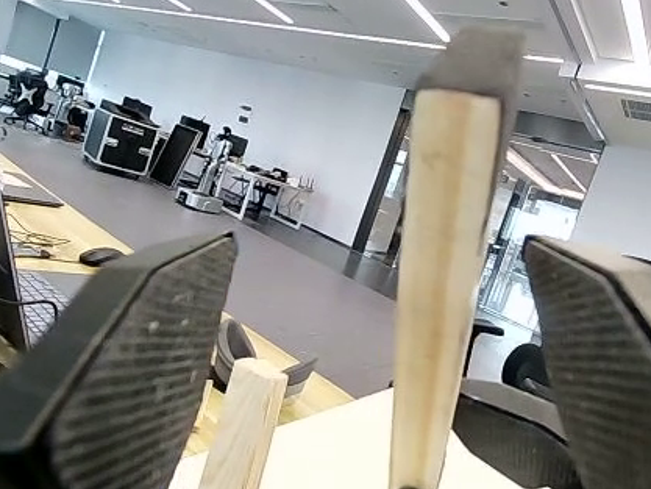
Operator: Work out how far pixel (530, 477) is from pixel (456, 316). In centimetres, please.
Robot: Just about 12 centimetres.
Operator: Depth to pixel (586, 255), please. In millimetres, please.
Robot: It's roughly 72 millimetres from the lens.
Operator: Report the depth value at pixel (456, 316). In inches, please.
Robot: 4 inches or so.
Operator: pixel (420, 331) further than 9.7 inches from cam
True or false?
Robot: False.
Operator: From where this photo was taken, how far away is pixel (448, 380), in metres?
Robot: About 0.11 metres from the camera.
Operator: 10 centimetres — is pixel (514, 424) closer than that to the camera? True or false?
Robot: False.
